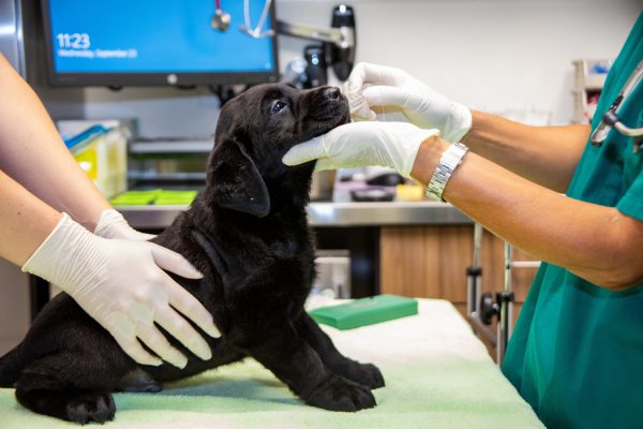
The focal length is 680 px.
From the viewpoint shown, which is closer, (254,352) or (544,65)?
(254,352)

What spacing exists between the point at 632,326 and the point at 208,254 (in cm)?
62

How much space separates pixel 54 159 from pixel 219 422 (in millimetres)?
611

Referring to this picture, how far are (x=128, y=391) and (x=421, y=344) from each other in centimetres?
55

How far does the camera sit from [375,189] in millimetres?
2410

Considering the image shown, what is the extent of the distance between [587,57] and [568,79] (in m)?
0.11

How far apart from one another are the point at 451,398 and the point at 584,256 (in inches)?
12.0

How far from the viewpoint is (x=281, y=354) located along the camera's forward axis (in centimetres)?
105

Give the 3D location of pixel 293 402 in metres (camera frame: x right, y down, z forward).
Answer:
(-0.04, 0.30, 1.07)

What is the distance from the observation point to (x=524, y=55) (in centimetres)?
269

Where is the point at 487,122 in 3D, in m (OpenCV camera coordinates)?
(0.33, -0.18, 1.34)

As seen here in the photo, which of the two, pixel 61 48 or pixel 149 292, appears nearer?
pixel 149 292

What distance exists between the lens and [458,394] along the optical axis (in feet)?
3.43

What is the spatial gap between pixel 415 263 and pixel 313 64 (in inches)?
35.8

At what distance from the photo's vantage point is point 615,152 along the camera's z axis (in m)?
1.01

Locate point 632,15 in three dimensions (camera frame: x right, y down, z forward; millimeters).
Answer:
(1194, -763, 2607)

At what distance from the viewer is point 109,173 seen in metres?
2.45

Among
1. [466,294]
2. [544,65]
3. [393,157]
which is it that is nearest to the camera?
[393,157]

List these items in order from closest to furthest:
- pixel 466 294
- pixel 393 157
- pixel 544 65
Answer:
pixel 393 157 < pixel 466 294 < pixel 544 65

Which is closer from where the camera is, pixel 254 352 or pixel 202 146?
pixel 254 352

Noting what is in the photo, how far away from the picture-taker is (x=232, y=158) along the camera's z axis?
3.53 ft

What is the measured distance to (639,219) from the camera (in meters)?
0.85

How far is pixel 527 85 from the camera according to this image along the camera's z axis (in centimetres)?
271
